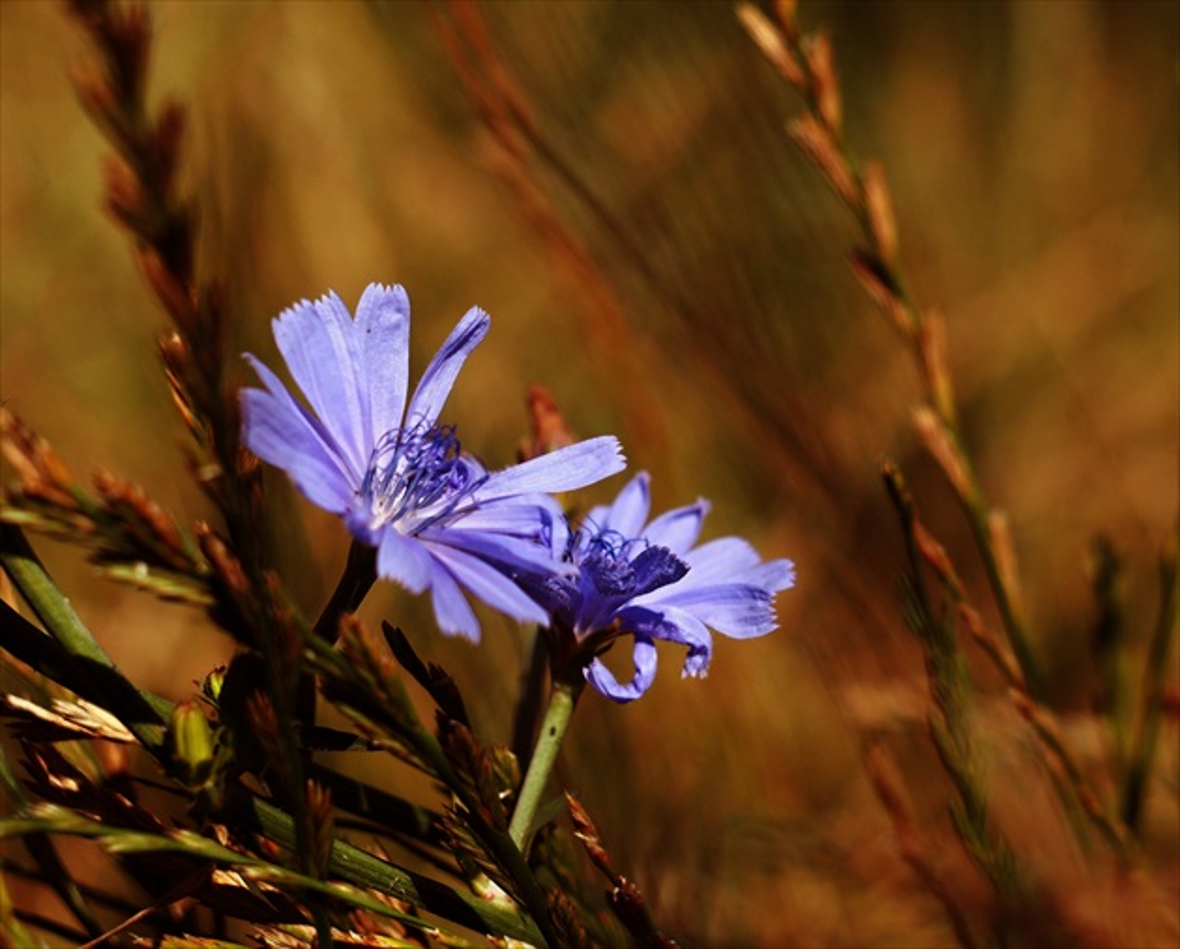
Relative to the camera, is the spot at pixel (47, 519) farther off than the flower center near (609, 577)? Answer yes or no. No.
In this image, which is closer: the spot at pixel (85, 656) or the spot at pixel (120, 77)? spot at pixel (120, 77)
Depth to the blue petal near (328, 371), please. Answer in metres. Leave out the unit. 0.158
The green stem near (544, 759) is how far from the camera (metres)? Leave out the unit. 0.157
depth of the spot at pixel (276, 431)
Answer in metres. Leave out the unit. 0.141
